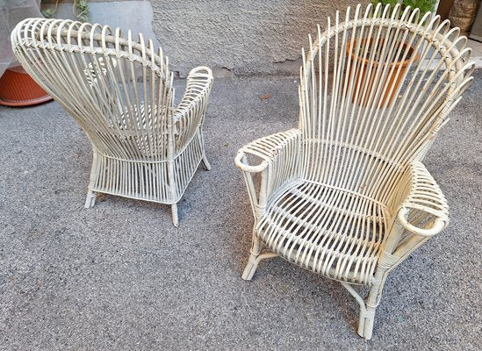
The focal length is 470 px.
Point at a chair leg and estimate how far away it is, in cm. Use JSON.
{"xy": [367, 306], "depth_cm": 165.3}
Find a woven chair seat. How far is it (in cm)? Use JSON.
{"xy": [326, 230], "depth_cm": 167.8}
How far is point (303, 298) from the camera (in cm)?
182.0
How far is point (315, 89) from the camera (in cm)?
184.6
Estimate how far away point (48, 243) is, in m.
2.033
